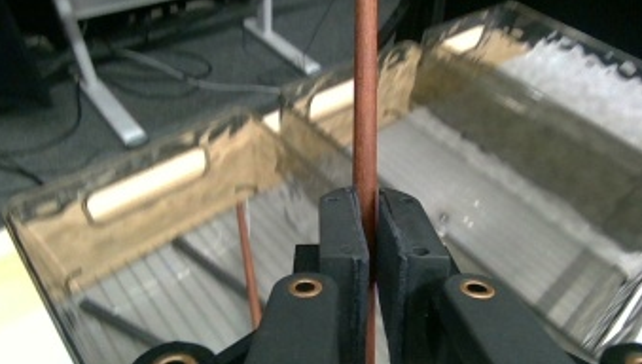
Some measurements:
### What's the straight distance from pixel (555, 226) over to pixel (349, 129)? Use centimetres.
19.7 cm

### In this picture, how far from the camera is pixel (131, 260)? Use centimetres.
28.2 cm

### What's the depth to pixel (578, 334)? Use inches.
10.7 in

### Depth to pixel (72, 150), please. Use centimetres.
129.7 cm

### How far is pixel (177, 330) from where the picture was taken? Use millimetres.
252 mm

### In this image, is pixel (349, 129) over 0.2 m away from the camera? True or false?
True

